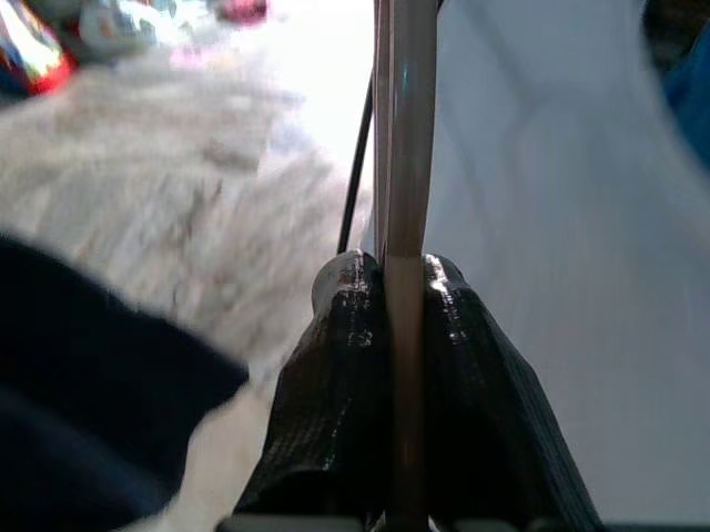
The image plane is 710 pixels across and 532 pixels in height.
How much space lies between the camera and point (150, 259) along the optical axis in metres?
0.98

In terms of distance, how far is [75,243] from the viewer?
1002mm

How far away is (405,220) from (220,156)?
1236 millimetres

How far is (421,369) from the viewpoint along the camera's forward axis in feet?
0.23

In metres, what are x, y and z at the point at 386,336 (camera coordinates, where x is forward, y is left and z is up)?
(0.068, -0.005, -0.012)

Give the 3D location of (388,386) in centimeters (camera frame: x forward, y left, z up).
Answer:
(6.2, -0.5, -1.7)

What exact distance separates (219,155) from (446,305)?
1250 millimetres

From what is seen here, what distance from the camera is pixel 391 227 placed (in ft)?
0.25

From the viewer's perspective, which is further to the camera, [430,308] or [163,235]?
[163,235]

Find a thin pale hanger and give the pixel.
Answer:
[404, 132]

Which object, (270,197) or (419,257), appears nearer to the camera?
(419,257)

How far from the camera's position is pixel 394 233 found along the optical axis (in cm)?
7.5

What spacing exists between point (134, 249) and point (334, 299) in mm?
1047

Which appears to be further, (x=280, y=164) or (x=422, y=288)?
(x=280, y=164)

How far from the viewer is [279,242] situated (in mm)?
1031

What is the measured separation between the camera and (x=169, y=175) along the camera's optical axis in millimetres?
1161

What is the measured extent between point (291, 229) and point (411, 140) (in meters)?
1.00

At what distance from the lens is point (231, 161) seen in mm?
1208
